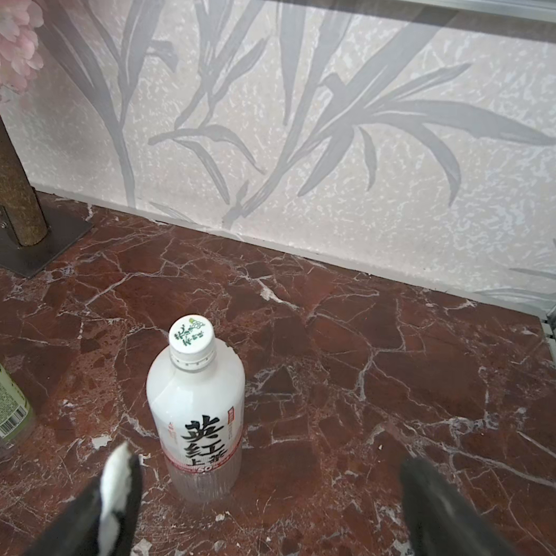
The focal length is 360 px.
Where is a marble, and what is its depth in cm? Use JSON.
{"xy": [389, 372], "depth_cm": 49.6}
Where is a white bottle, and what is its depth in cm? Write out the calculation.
Position in the image: (195, 376)
Edge pixels: (150, 406), (243, 410)
Apparent size = sqrt((243 - 150)^2 + (410 - 406)^2) = 93 px
True size: about 6.8 cm
Distance = focal length * true size / apparent size = 360 * 6.8 / 93 = 26.3 cm
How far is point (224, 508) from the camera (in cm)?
37.3
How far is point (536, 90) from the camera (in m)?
0.440
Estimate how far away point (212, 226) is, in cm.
70.9
